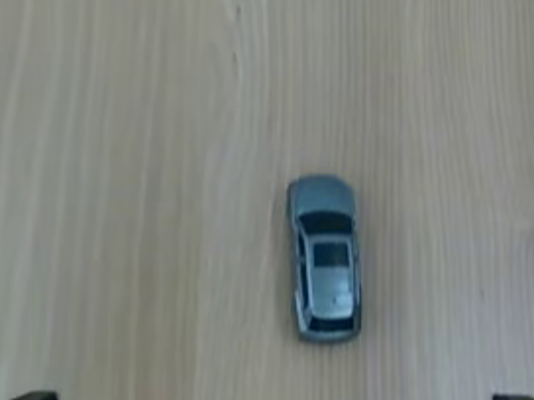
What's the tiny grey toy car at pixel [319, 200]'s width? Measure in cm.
2.4
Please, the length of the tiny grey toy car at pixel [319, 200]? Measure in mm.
66
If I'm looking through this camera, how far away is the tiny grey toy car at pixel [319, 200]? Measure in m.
0.300
